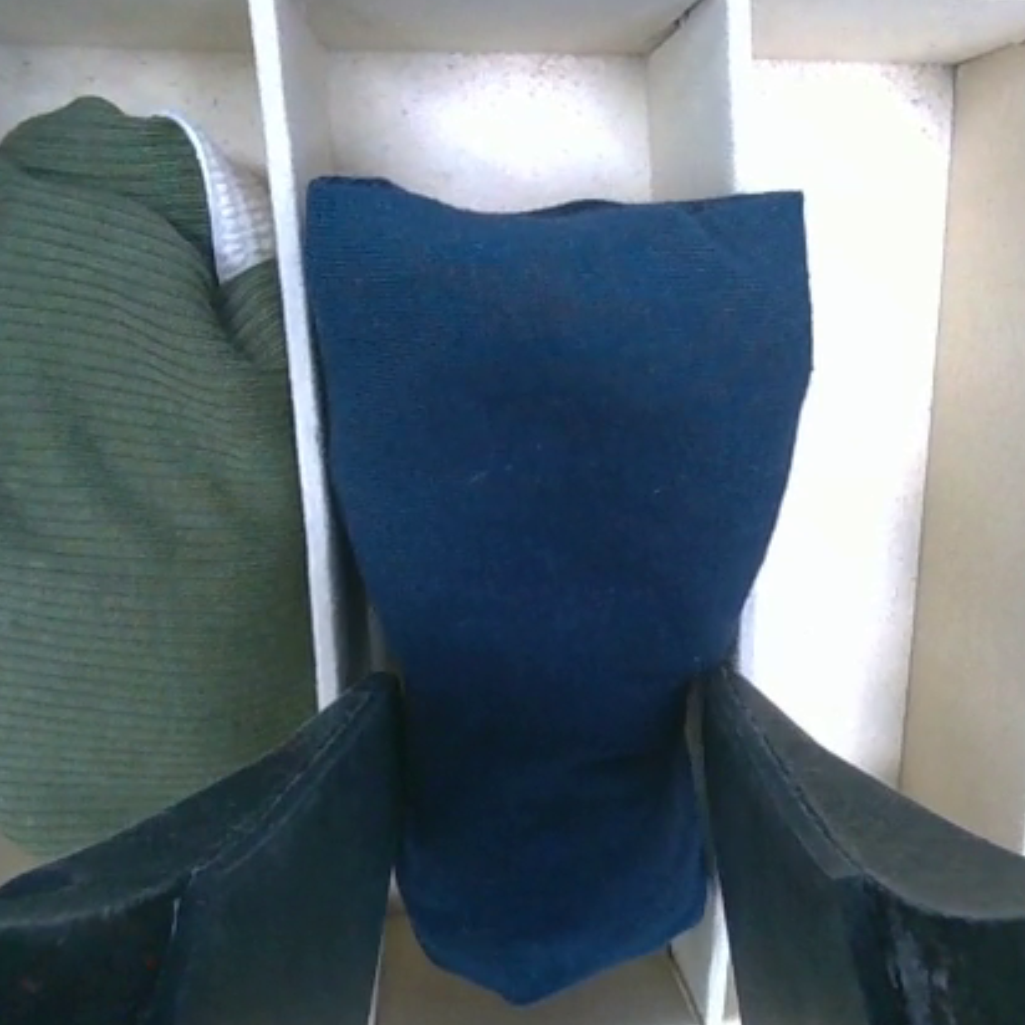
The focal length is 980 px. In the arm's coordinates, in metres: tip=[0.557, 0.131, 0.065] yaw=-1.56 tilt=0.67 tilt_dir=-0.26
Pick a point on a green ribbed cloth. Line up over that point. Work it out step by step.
Green ribbed cloth: pixel (68, 409)
Spot straight below the gripper: (551, 691)
Error right in the picture ~ -0.062 m
Error up in the picture ~ 0.045 m
Picture right, in the arm's axes = (cos(yaw), sin(yaw)) = (cos(-1.56), sin(-1.56)) = (0.011, -1.000)
Picture up, in the arm's axes = (-sin(yaw), cos(yaw)) = (1.000, 0.011)
Move = error right * picture right + error up * picture up = -0.062 * (0.011, -1.000) + 0.045 * (1.000, 0.011) = (0.044, 0.062) m
Target = tip + move = (0.557, 0.131) + (0.044, 0.062) = (0.601, 0.193) m
Length of the move = sqrt(0.044**2 + 0.062**2) = 0.076 m
Lined up already (within 0.02 m)? 0.076 >= 0.02, so no
